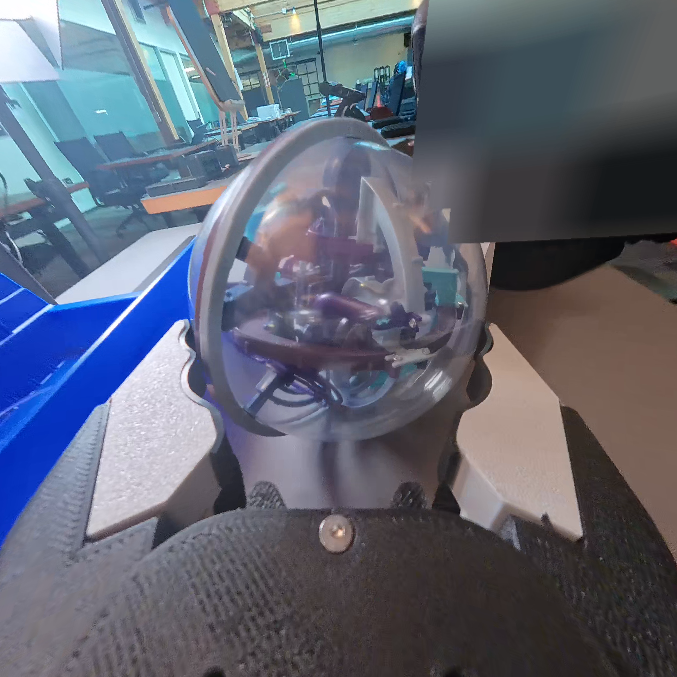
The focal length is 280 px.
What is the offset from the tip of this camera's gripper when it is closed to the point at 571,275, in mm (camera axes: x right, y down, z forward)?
(239, -50, 139)

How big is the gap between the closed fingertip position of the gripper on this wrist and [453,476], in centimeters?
9.9

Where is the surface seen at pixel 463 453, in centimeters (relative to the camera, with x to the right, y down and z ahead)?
(3.0, 2.8, 6.8)

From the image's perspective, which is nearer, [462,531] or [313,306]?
[462,531]

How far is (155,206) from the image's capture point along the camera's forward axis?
2.232 ft

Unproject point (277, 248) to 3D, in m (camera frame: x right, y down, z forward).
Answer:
(-0.022, -0.032, 0.101)

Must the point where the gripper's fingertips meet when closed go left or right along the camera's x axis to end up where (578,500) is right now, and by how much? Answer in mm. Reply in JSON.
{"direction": "right", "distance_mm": 50}

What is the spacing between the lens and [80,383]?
131 mm

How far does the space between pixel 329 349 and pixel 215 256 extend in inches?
1.93

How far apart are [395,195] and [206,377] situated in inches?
3.90

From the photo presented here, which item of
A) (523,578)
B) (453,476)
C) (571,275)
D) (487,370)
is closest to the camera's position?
(523,578)

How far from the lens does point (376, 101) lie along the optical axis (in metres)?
3.48

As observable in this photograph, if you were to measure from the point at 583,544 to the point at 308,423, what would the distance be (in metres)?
0.09

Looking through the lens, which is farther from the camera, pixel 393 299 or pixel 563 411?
pixel 393 299

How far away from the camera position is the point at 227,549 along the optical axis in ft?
0.16

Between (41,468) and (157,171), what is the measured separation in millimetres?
3987

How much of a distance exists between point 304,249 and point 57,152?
693.2cm

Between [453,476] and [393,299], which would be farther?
[393,299]

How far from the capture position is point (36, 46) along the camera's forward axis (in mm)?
441

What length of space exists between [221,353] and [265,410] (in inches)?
1.18

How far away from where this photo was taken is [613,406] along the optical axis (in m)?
0.18

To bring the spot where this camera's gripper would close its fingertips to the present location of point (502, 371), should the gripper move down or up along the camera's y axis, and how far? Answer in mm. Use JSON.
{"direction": "down", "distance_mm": 25}

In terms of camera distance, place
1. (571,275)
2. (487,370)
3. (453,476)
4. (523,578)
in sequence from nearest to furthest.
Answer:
(523,578) → (453,476) → (487,370) → (571,275)

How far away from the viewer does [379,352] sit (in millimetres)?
107

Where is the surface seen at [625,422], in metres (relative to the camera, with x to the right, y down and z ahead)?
(0.176, 0.051, 0.174)

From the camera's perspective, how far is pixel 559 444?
0.231ft

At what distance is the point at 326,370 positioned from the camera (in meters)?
0.11
